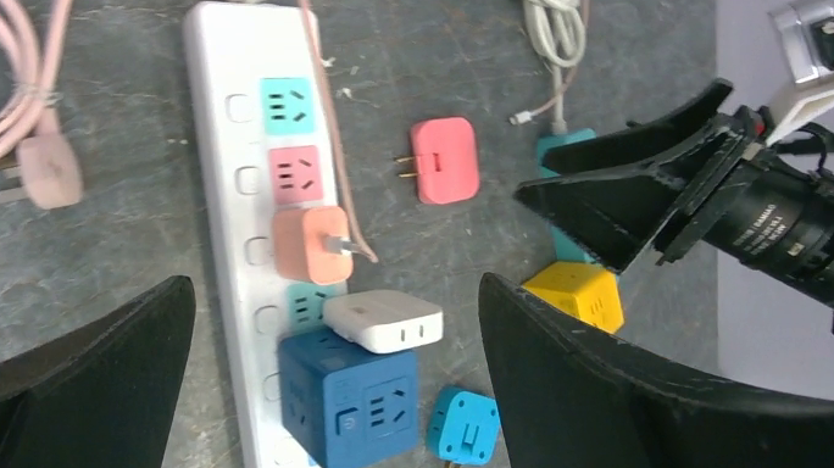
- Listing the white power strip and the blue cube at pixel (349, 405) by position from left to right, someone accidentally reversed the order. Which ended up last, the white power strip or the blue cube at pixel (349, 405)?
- the white power strip
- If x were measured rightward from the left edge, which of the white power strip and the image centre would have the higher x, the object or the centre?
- the centre
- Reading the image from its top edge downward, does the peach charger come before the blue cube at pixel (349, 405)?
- yes
